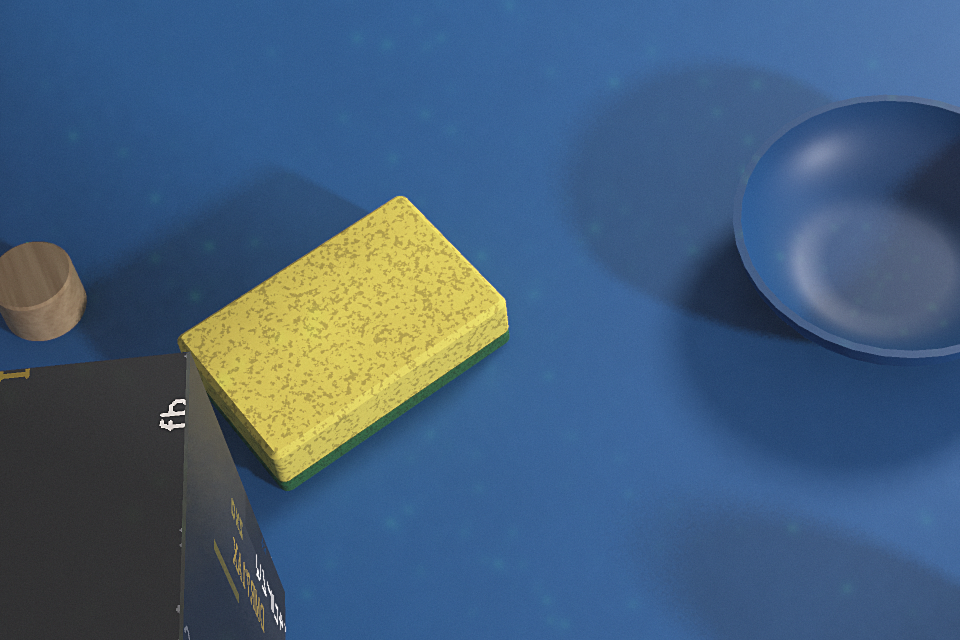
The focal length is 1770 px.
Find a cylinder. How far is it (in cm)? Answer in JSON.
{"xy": [40, 291], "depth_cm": 65.9}
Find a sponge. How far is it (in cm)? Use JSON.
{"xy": [345, 340], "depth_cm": 63.2}
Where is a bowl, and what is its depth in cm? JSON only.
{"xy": [860, 228], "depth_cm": 66.9}
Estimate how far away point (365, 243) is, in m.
0.656
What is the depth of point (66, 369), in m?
0.479
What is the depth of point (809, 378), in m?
0.639
